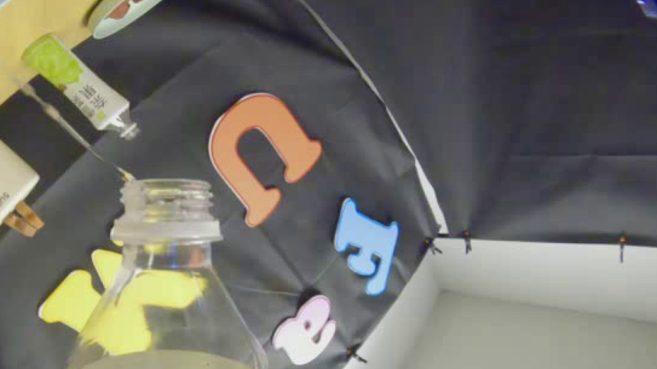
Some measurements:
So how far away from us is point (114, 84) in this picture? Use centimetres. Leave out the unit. 69.8
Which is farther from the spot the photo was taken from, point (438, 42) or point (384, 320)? point (384, 320)
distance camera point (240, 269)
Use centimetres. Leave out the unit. 96.3
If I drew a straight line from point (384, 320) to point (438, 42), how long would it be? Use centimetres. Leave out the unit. 113.2
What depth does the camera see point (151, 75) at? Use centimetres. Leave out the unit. 75.2
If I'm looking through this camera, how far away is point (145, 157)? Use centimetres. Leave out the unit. 76.5
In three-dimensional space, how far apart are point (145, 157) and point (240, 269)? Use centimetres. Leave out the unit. 41.0
